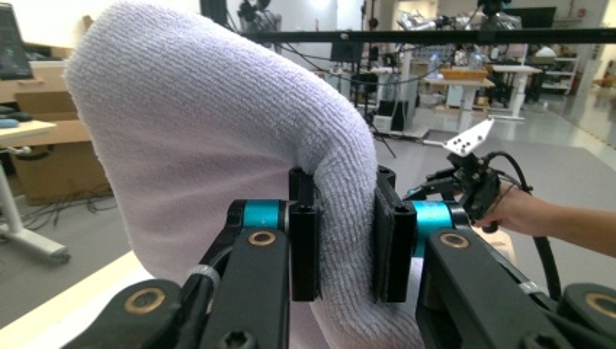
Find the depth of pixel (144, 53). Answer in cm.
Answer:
8.7 centimetres
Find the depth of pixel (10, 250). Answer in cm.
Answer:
153.0 centimetres
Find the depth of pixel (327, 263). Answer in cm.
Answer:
8.5 centimetres
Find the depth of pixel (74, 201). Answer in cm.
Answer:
201.9 centimetres
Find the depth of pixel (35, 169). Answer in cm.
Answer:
190.1 centimetres
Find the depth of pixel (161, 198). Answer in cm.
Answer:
11.7 centimetres
